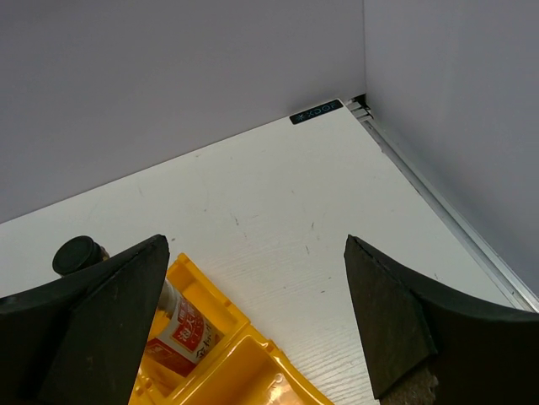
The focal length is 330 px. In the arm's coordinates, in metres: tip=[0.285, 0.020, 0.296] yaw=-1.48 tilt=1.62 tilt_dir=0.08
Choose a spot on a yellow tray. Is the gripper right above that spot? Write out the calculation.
Yellow tray: at (244, 371)
Going straight down, the gripper lands at: (330, 392)
Offset right in the image ≈ -0.089 m
Offset up in the image ≈ 0.019 m
Image right, in the arm's axes = (cos(yaw), sin(yaw)) = (cos(-1.48), sin(-1.48)) = (0.091, -0.996)
Image up, in the arm's axes = (-sin(yaw), cos(yaw)) = (0.996, 0.091)
Move = offset right · image right + offset up · image up = -0.089 · (0.091, -0.996) + 0.019 · (0.996, 0.091) = (0.011, 0.090) m
Target = tip + move = (0.285, 0.020) + (0.011, 0.090) = (0.296, 0.110) m
Length of the move = √(0.011² + 0.090²) = 0.091 m
Lined up (within 0.02 m)? 0.091 ≥ 0.02, so no
